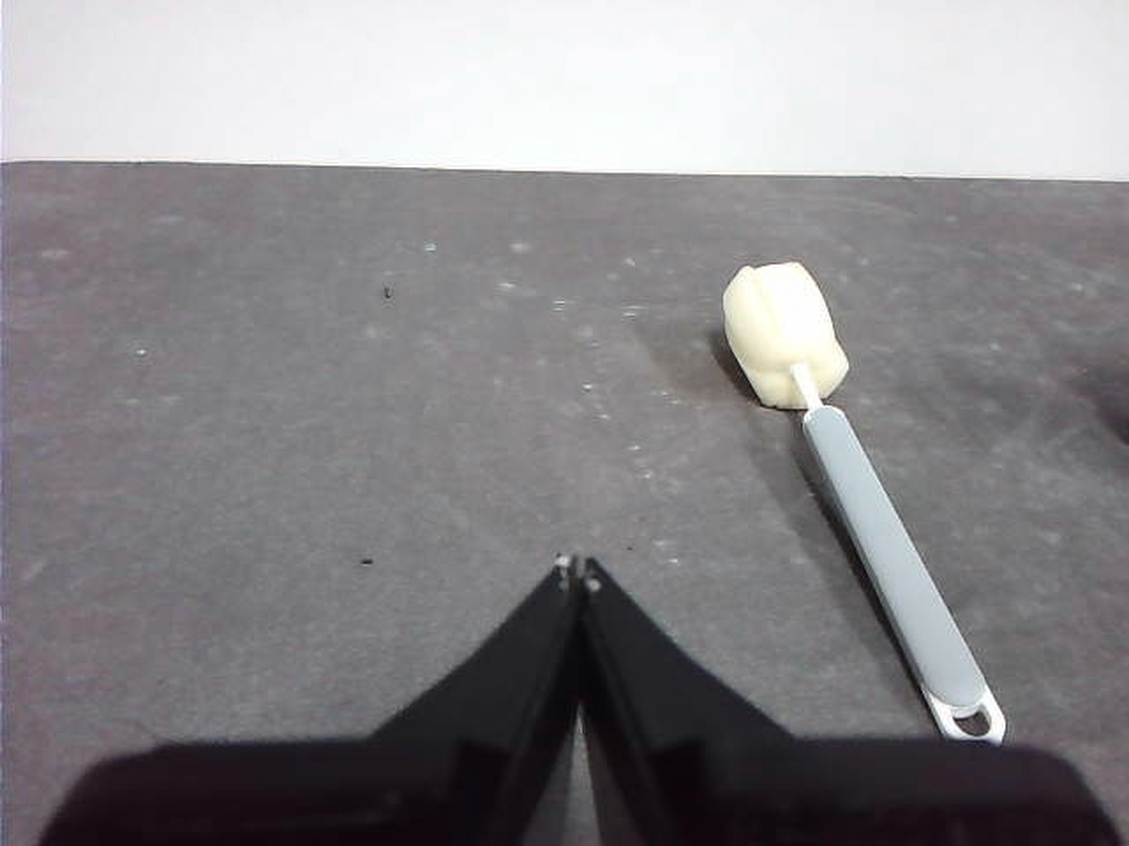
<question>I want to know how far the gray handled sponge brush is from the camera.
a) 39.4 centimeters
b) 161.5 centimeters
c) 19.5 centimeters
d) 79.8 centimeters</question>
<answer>a</answer>
